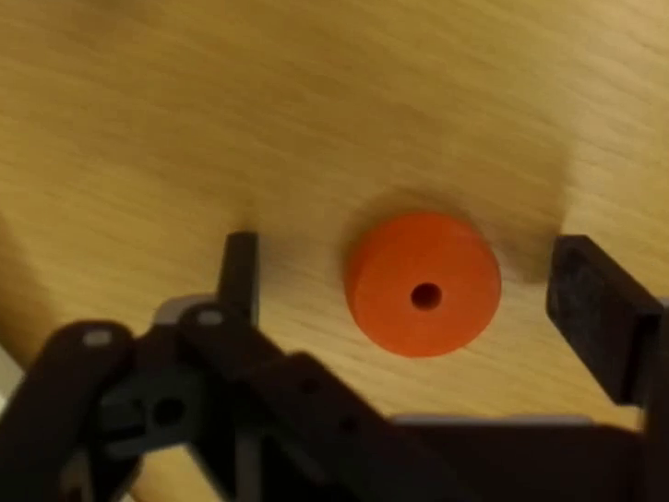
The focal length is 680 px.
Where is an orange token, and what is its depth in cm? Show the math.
Pixel: (421, 274)
Opposite edges: (347, 299), (498, 269)
Apparent size = √((498 - 347)² + (299 - 269)²) = 154 px
True size ≈ 3.7 cm
Depth = focal length × true size / apparent size = 680 × 3.7 / 154 = 16.3 cm
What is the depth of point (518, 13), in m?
0.150
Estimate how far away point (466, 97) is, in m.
0.156
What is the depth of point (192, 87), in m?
0.152
